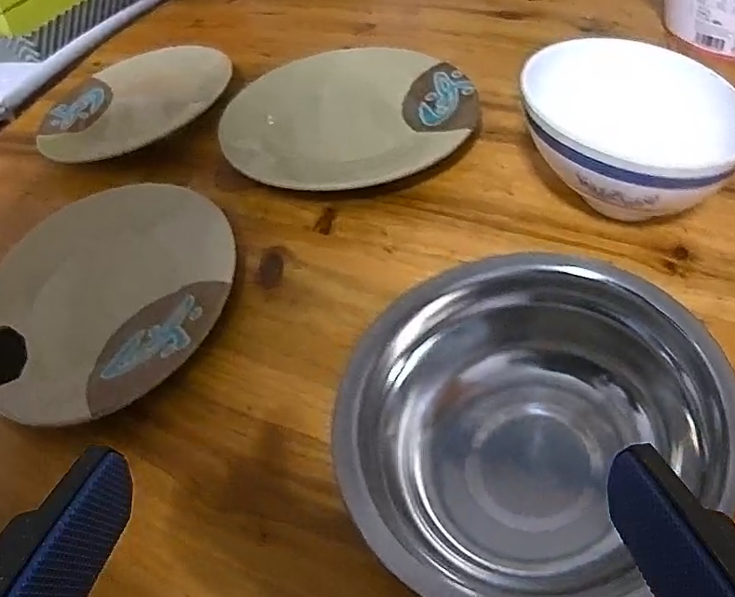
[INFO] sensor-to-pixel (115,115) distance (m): 0.369
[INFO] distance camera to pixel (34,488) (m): 0.201
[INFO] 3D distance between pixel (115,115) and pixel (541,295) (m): 0.325
